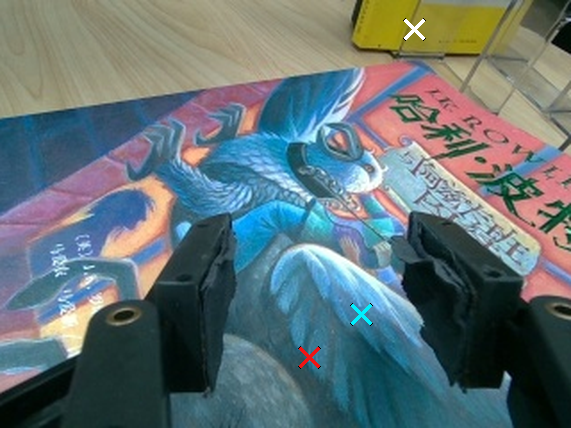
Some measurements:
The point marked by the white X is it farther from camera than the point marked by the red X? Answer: yes
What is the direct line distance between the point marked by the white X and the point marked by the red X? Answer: 298 millimetres
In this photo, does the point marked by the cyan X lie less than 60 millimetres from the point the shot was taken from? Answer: no
